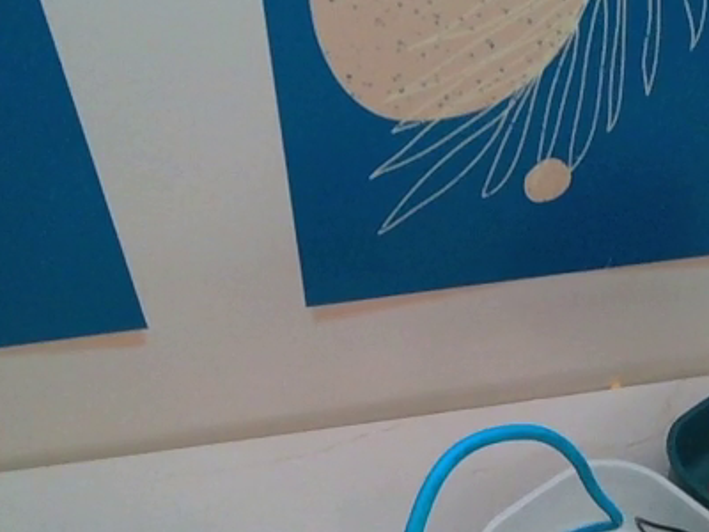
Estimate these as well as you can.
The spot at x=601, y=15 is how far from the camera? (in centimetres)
45.1 cm
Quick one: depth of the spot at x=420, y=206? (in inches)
20.3 in
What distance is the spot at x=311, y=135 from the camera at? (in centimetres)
47.4 cm
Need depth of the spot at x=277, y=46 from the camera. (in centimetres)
44.0 cm
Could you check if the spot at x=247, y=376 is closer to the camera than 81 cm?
Yep
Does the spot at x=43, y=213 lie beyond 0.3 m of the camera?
Yep
